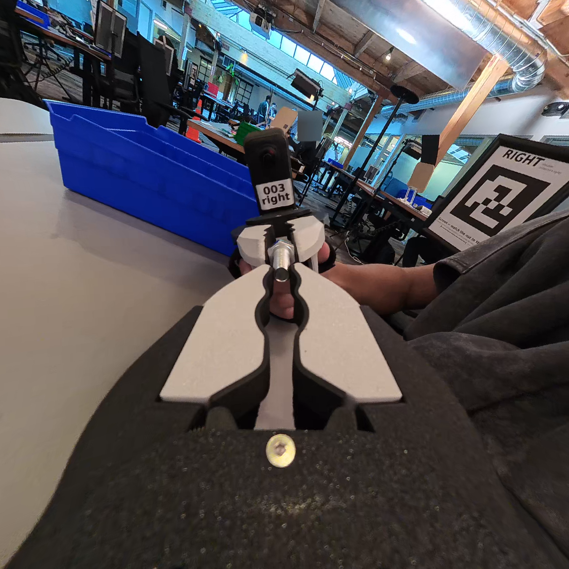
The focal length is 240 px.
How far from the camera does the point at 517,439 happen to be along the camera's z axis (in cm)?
20.0

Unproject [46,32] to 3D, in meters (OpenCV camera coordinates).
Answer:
(-2.107, -2.231, 2.115)

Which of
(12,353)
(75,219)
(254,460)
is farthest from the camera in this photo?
(75,219)

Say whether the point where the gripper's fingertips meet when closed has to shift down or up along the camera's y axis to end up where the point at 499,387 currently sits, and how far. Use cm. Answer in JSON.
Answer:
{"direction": "down", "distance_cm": 10.5}

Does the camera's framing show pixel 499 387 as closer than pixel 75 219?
Yes

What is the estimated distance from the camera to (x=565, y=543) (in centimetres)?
15.5

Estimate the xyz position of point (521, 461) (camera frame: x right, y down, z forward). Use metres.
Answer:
(0.190, 0.142, 0.191)

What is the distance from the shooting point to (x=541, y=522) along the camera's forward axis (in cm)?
16.6

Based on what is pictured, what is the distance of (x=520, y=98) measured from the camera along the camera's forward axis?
3805mm

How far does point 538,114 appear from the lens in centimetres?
352.6

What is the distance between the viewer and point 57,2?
164.22 inches

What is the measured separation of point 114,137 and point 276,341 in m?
0.315

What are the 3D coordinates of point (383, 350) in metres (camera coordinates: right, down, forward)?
(0.031, 0.021, 0.076)

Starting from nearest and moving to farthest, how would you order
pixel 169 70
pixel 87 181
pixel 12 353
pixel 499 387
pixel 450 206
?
pixel 12 353
pixel 499 387
pixel 87 181
pixel 450 206
pixel 169 70

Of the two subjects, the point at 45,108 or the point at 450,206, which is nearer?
the point at 450,206

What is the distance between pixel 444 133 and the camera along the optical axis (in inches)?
136.17

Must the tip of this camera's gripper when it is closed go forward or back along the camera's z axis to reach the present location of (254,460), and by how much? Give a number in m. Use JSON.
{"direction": "back", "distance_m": 0.096}

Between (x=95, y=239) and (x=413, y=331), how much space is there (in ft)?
1.452

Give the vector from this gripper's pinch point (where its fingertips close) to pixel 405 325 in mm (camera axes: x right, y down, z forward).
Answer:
(245, 92, 337)

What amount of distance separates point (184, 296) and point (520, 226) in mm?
475

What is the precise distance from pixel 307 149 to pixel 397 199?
1614 millimetres

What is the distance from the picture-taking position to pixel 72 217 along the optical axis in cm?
29.7

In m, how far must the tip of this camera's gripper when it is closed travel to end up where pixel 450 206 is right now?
0.810

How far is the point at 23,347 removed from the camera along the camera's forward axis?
166mm

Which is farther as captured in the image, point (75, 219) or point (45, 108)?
point (45, 108)

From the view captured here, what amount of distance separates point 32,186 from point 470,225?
0.927 metres

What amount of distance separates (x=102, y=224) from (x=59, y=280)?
0.122 m
